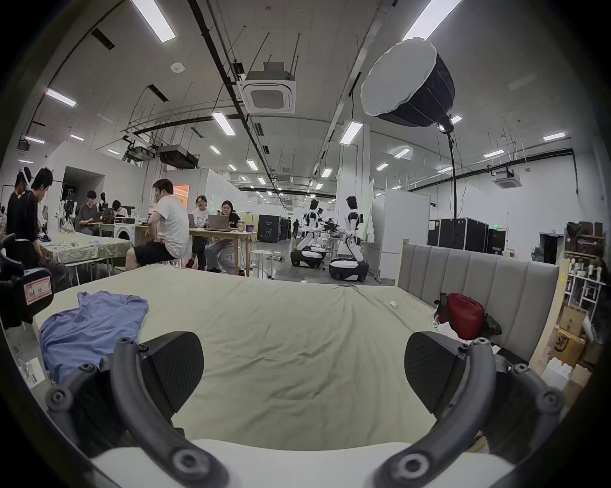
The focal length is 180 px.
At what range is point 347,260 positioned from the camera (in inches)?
131.47

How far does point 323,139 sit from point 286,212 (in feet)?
11.936

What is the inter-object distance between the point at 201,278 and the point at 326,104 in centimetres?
609.0

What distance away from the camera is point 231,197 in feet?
25.903

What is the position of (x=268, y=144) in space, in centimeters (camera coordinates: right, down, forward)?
(-162.5, -443.0, 711.9)

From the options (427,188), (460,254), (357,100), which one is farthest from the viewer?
(427,188)

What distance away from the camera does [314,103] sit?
15.395 feet

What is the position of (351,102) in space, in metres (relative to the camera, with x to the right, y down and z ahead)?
(1.435, -4.417, 4.375)

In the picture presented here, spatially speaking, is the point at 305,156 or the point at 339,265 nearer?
the point at 339,265

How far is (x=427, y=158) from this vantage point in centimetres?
628.0

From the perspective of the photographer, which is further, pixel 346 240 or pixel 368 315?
pixel 346 240

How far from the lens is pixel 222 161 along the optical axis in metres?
7.332

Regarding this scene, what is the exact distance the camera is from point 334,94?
414.7cm

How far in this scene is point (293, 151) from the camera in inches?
294.52

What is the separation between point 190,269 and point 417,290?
1.619 metres

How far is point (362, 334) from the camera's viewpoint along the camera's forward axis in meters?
0.616

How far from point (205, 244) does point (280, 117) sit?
561.5cm

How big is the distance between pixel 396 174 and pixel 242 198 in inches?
287.57

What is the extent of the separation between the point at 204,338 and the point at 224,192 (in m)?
8.218

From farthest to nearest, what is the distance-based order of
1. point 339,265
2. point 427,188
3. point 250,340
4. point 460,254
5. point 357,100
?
point 427,188 > point 357,100 > point 339,265 > point 460,254 > point 250,340

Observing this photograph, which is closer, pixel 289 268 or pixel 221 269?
pixel 221 269

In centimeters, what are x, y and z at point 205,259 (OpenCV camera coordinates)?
(-160.9, 25.0, 263.5)

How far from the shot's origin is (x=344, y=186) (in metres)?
6.037
